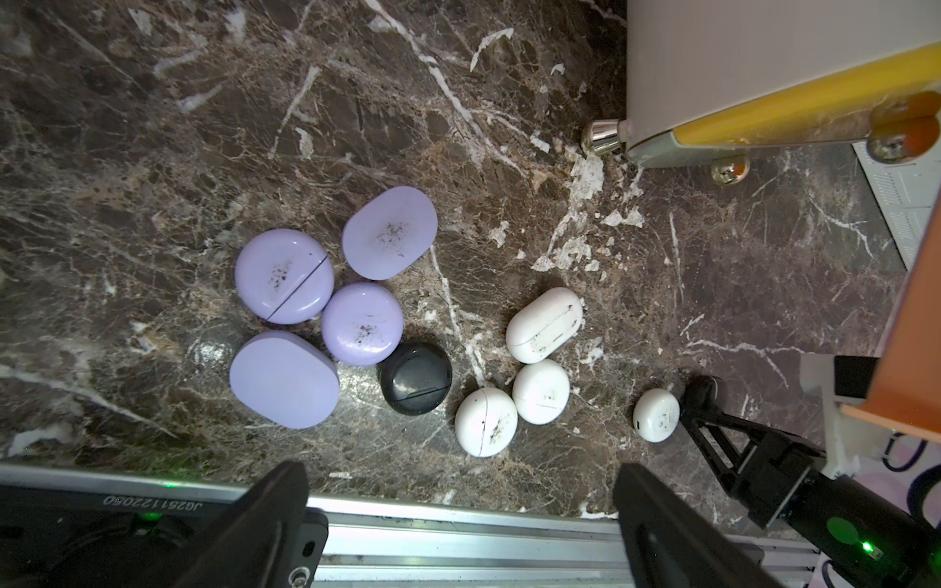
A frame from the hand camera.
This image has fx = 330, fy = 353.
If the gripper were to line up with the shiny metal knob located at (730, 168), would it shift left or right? right
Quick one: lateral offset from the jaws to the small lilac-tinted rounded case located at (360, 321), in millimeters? left 59 millimeters
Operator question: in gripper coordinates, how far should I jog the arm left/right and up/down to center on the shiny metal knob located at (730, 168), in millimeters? right 190 millimeters / up 57 millimeters
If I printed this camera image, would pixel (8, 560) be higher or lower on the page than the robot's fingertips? lower
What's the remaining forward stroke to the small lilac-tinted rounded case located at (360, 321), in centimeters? 10.5 centimeters
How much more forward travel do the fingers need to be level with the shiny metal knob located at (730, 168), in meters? 0.180 meters
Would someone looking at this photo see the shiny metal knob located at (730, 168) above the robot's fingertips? yes
